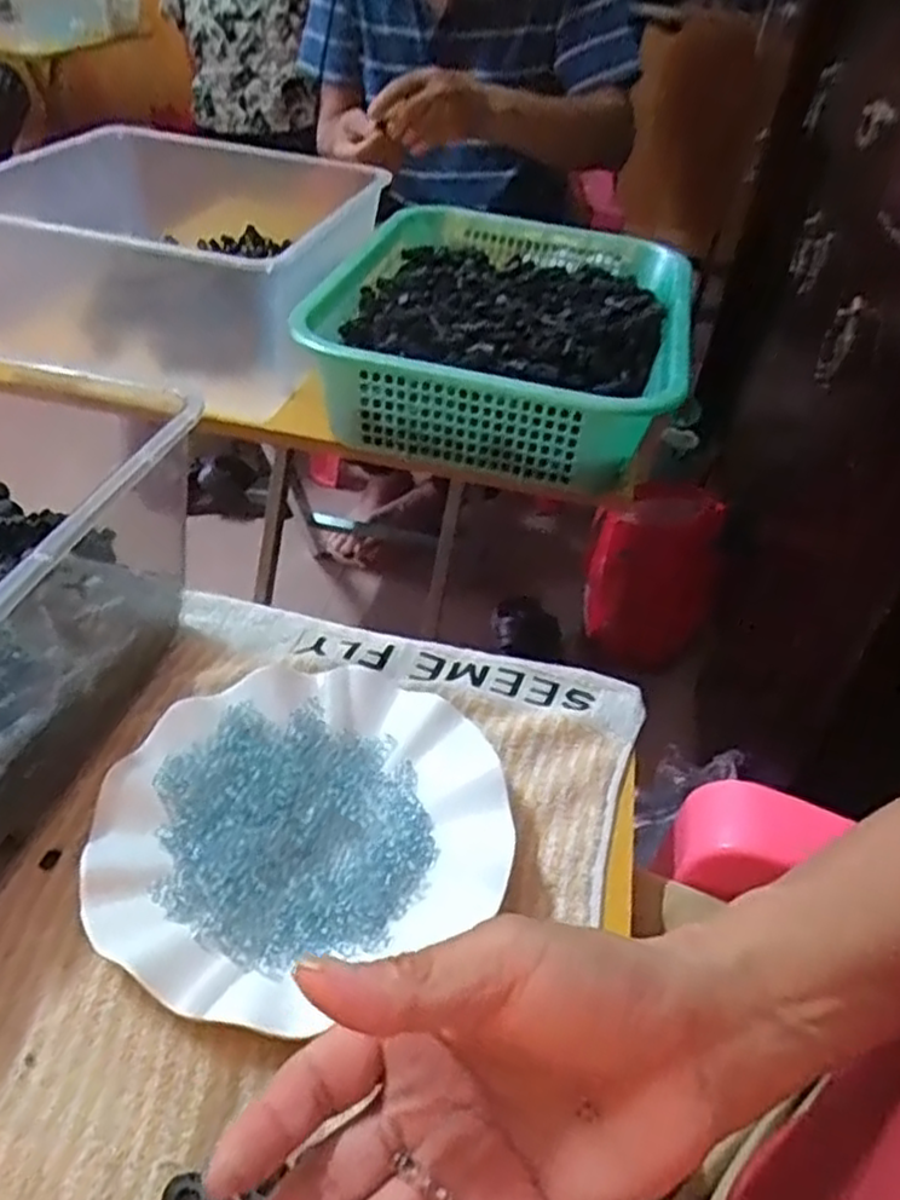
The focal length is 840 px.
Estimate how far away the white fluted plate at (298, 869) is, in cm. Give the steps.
Edge pixels: (83, 850), (516, 850)
Actual size ≈ 20.2 cm
Apparent size = 516 − 83 = 433 px
Depth = focal length × actual size ÷ apparent size = 840 × 20.2 ÷ 433 = 39.2 cm
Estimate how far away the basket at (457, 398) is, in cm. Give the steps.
Edge pixels: (291, 315), (690, 378)
Actual size ≈ 36.3 cm
Apparent size = √((690 − 291)² + (378 − 315)²) = 404 px
Depth = focal length × actual size ÷ apparent size = 840 × 36.3 ÷ 404 = 75.5 cm
